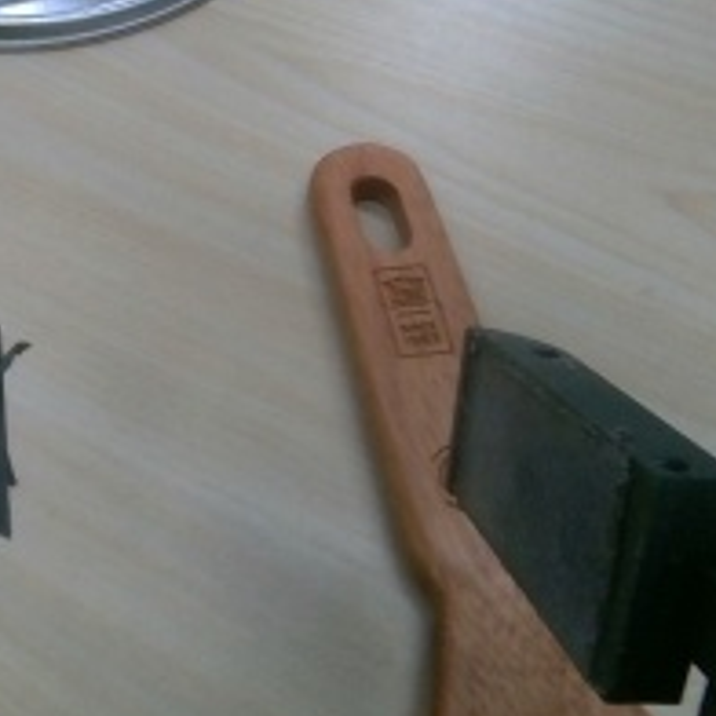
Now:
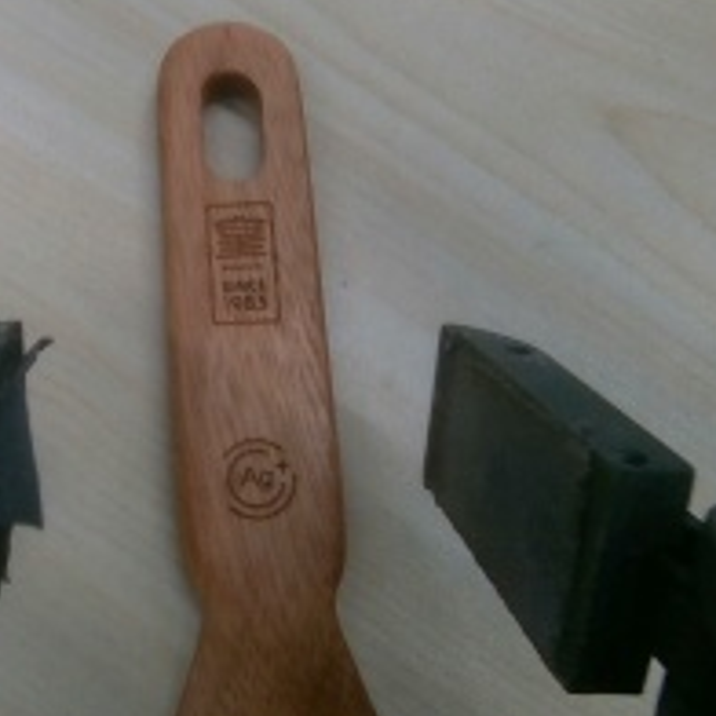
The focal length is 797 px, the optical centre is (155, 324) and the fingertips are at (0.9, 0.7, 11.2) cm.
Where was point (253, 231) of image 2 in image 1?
[416, 287]
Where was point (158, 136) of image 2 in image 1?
[316, 227]
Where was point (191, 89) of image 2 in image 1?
[342, 189]
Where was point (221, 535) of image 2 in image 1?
[444, 524]
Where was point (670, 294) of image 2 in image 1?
out of view
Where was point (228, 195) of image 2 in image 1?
[389, 262]
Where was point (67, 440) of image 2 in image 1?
[281, 471]
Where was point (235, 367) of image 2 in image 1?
[425, 389]
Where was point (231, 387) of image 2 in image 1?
[426, 404]
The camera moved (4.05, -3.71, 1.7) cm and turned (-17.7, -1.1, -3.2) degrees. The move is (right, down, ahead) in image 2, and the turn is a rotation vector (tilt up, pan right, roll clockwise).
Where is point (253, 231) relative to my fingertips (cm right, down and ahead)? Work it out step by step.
In image 1: (416, 287)
Lens distortion: small
Corrected for the turn = (416, 287) rotated by (17.7, 1.1, 3.2) degrees = (459, 44)
Parallax in x = 459 - 253 = 206 px
Pixels from centre = 459 - 155 = 304 px
Depth = (focal length * move right - pixels from centre * move ahead) / parallax = (797 * 4.05 - 304 * 1.7) / 206 = (3227.85 - 516.8) / 206 = 2711.05 / 206 = 13.2 cm
Right of the camera = (x - centre x) * depth / focal length = (253 - 155) * 13.2 / 797 = 1.6 cm
Down from the camera = (y - centre y) * depth / focal length = (231 - 324) * 13.2 / 797 = -1.5 cm
Offset = (right, down, depth) - fingertips = (1.6, -1.5, 13.2) - (0.9, 0.7, 11.2) = (0.7, -2.2, 2.0) cm
Between the fingers? no
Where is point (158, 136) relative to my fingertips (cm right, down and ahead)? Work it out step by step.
In image 1: (316, 227)
Lens distortion: small
Corrected for the turn = (316, 227) rotated by (17.7, 1.1, 3.2) degrees = (360, -31)
Parallax in x = 360 - 158 = 202 px
Pixels from centre = 360 - 155 = 205 px
Depth = (focal length * move right - pixels from centre * move ahead) / parallax = (797 * 4.05 - 205 * 1.7) / 202 = (3227.85 - 348.5) / 202 = 2879.35 / 202 = 14.3 cm
Right of the camera = (x - centre x) * depth / focal length = (158 - 155) * 14.3 / 797 = 0.1 cm
Down from the camera = (y - centre y) * depth / focal length = (136 - 324) * 14.3 / 797 = -3.4 cm
Offset = (right, down, depth) - fingertips = (0.1, -3.4, 14.3) - (0.9, 0.7, 11.2) = (-0.8, -4.1, 3.1) cm
Between the fingers? no
